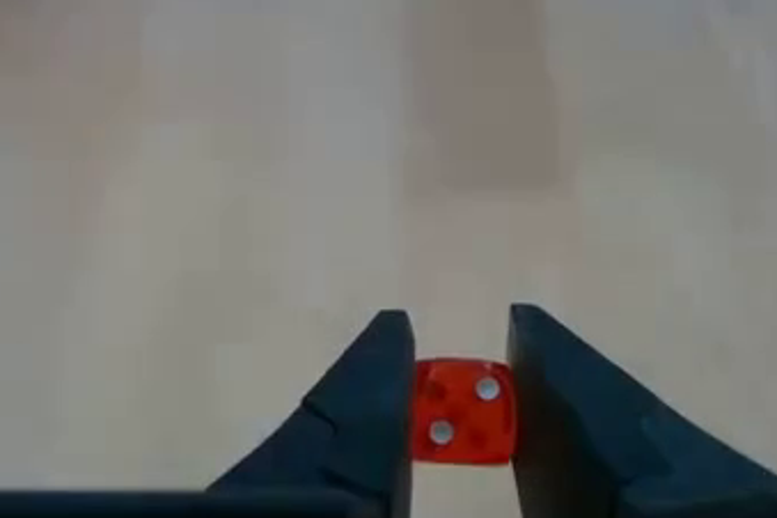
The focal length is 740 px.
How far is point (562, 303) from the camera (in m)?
0.212
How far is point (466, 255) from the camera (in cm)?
22.4
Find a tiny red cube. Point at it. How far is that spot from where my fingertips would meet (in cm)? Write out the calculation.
Where the fingertips would meet: at (437, 342), depth ≈ 11.0 cm
Tiny red cube: at (464, 413), depth ≈ 9.2 cm
Ahead = object depth − fingertip depth = 9.2 − 11.0 = -1.8 cm
Right of the fingertips ≈ 0.2 cm
Down from the fingertips ≈ 0.6 cm
Total distance = √(ahead² + right² + down²) = √((-1.8)² + 0.2² + 0.6²) = 1.9 cm
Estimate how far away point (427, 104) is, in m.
0.256
